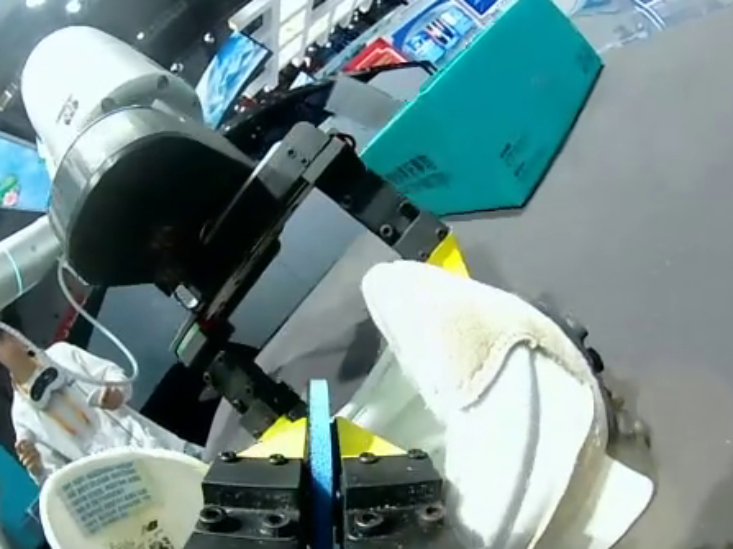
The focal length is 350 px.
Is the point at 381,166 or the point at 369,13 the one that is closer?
the point at 381,166

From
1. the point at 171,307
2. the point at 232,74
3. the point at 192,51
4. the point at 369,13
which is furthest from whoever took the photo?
the point at 369,13

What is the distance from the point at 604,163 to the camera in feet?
0.763

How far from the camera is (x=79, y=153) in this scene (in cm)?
7.9

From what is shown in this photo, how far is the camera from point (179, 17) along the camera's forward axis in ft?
13.221

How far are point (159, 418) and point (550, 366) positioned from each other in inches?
109.27

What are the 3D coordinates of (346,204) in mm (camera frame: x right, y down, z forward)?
(-8, -29, 140)

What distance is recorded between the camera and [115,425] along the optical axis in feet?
2.989

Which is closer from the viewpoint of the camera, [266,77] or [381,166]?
[381,166]

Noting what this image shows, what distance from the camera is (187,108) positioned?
17.2 centimetres

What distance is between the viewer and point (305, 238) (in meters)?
2.557

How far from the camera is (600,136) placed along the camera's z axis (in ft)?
0.843

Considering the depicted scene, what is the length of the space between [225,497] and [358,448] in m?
0.040

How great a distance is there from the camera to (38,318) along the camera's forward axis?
298.1 cm

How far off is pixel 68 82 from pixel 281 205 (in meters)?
0.172

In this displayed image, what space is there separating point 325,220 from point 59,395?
2.094 m

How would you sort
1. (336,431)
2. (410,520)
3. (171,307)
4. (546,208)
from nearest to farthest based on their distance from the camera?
(410,520) → (336,431) → (546,208) → (171,307)

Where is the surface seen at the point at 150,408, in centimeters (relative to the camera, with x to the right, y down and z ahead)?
(-160.7, 100.6, 210.5)

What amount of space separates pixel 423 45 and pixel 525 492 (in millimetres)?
7464

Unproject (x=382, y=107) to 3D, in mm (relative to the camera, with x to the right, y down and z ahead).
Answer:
(44, -368, 707)

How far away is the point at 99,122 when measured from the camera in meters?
0.084

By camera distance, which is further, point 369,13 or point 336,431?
point 369,13

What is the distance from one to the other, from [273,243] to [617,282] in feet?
0.612
